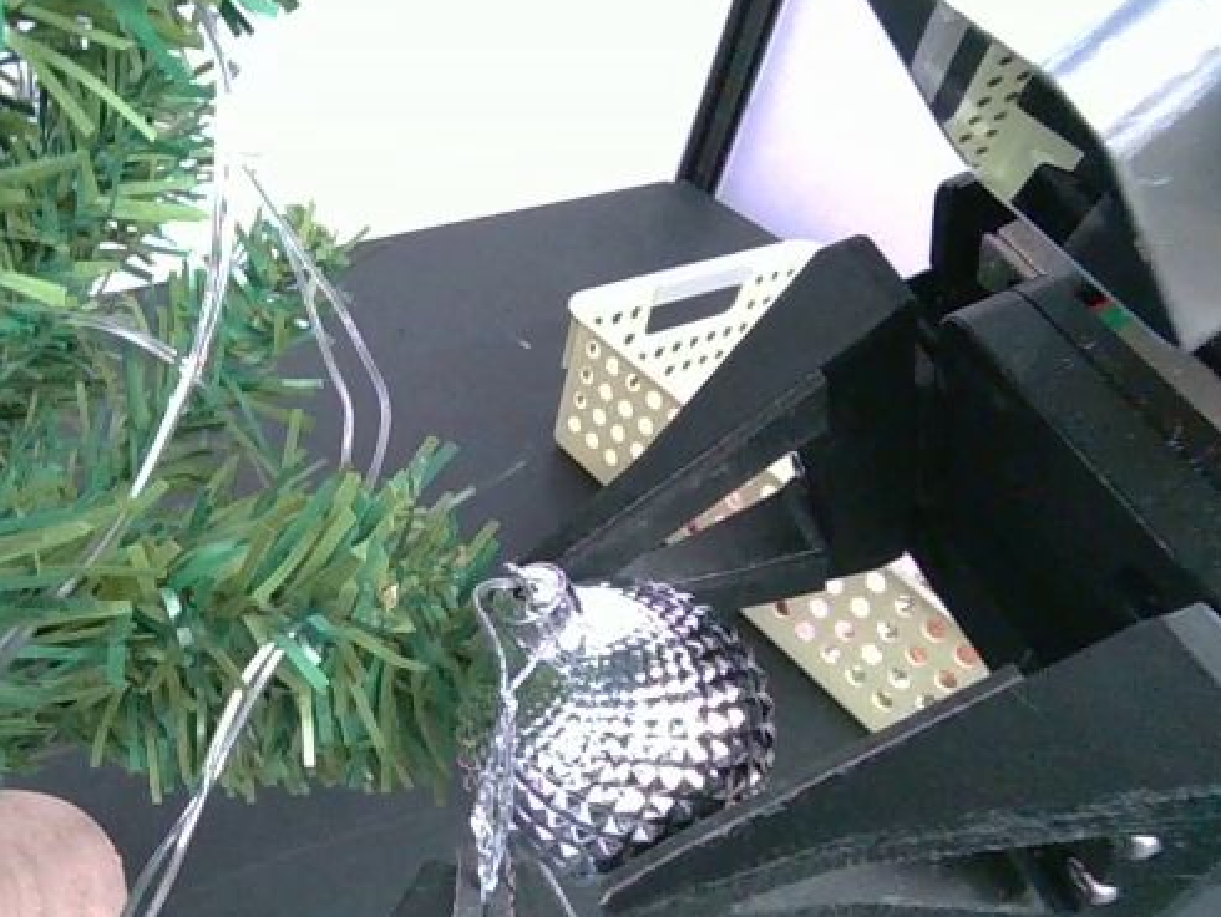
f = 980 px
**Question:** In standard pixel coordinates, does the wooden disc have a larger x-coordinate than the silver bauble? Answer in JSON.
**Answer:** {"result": "no"}

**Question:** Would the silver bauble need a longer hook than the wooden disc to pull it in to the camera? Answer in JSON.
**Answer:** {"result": "no"}

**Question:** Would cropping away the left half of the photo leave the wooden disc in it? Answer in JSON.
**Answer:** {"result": "no"}

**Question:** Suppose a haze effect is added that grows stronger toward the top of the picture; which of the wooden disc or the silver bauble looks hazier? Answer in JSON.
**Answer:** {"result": "the silver bauble"}

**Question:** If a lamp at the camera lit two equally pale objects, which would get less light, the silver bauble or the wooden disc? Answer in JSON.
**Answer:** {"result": "the wooden disc"}

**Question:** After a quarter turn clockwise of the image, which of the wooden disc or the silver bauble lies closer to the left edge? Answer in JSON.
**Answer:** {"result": "the wooden disc"}

